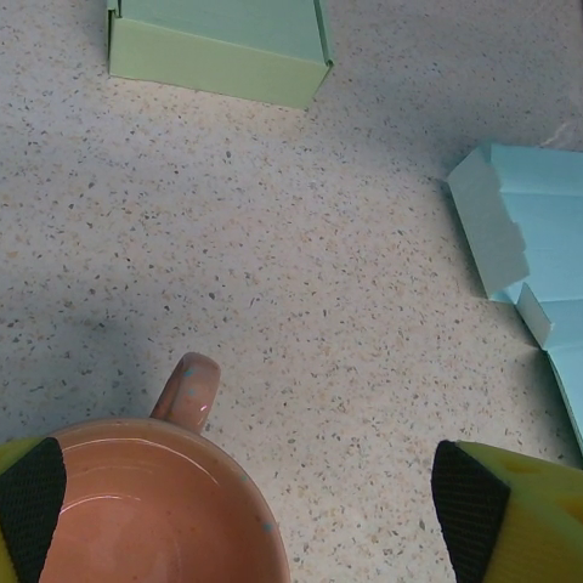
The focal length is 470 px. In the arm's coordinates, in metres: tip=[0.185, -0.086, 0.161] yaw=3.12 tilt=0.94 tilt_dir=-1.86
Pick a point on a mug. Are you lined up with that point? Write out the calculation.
Mug: pixel (146, 511)
Where the gripper would land, going straight down: (155, 483)
Gap right in the picture ≈ 0.000 m
Gap up in the picture ≈ -0.011 m
Picture right, in the arm's axes = (cos(yaw), sin(yaw)) = (cos(3.12), sin(3.12)) = (-1.000, 0.022)
Picture up, in the arm's axes = (-sin(yaw), cos(yaw)) = (-0.022, -1.000)
Move = gap right × picture right + gap up × picture up = 0.000 × (-1.000, 0.022) + (-0.011) × (-0.022, -1.000) = (0.000, 0.011) m
New position = tip + move = (0.185, -0.086) + (0.000, 0.011) = (0.185, -0.075) m
Distance to move = √(0.000² + 0.011²) = 0.011 m
Lined up (within 0.02 m)? 0.011 < 0.02, so yes
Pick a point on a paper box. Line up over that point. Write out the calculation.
Paper box: pixel (570, 279)
Where the gripper would land, going straight down: (155, 483)
Gap right in the picture ≈ 0.334 m
Gap up in the picture ≈ 0.163 m
Picture right, in the arm's axes = (cos(yaw), sin(yaw)) = (cos(3.12), sin(3.12)) = (-1.000, 0.022)
Picture up, in the arm's axes = (-sin(yaw), cos(yaw)) = (-0.022, -1.000)
Move = gap right × picture right + gap up × picture up = 0.334 × (-1.000, 0.022) + 0.163 × (-0.022, -1.000) = (-0.338, -0.156) m
New position = tip + move = (0.185, -0.086) + (-0.338, -0.156) = (-0.153, -0.242) m
Distance to move = √((-0.338)² + (-0.156)²) = 0.372 m
Lined up to begin with (within 0.02 m)? 0.372 ≥ 0.02, so no
